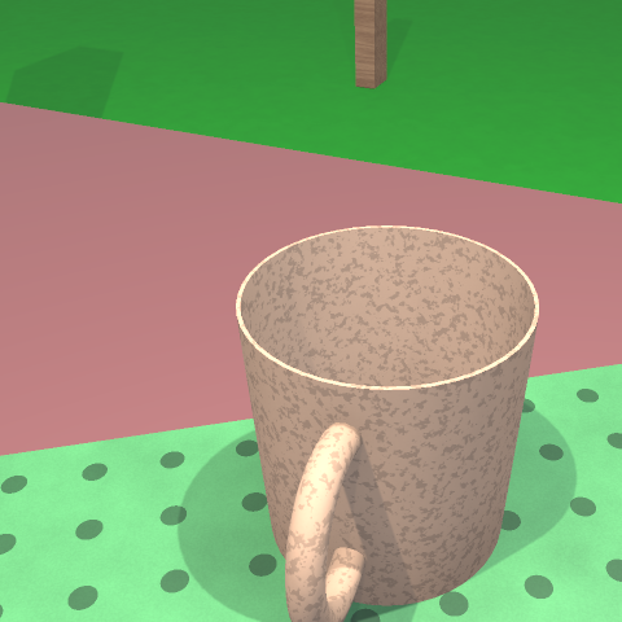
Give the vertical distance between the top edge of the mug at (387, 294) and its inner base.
Approx. 8.4 centimeters.
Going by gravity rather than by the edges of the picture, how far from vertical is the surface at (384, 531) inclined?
Approx. 2°.
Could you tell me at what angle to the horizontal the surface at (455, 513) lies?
Approx. 88°.
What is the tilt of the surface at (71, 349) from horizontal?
Approx. 0°.
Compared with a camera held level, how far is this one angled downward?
Approx. 33°.
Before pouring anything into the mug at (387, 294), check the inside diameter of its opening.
Approx. 8.5 centimeters.
